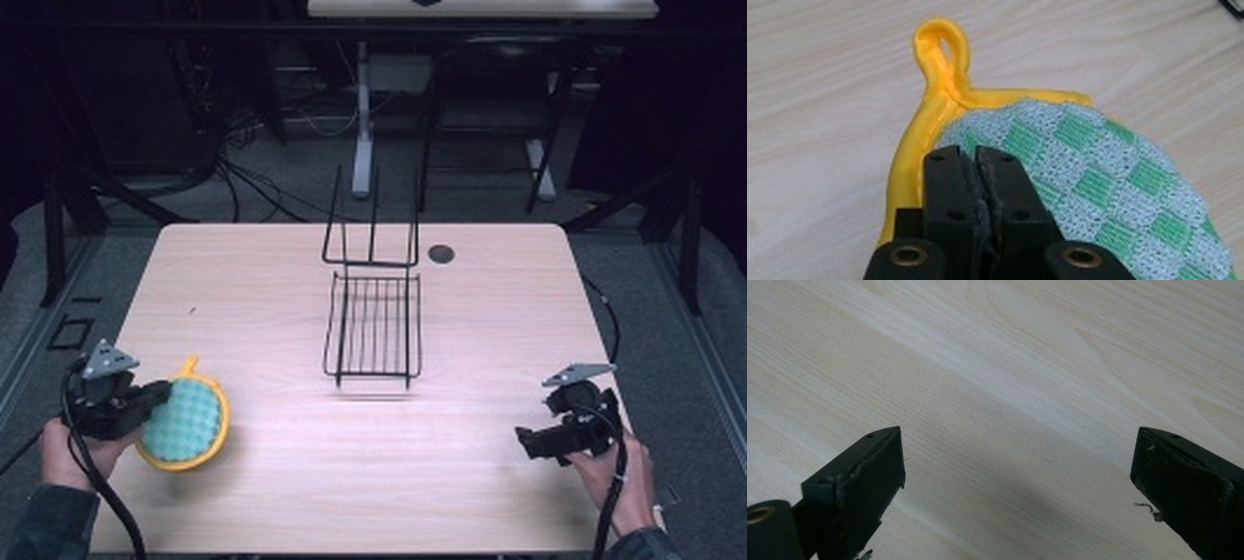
the point at (943, 150) depth from viewpoint - 11.6 cm
the point at (979, 114) depth value - 14.7 cm
the pot holder @ (1124, 203) distance from lens - 13.1 cm
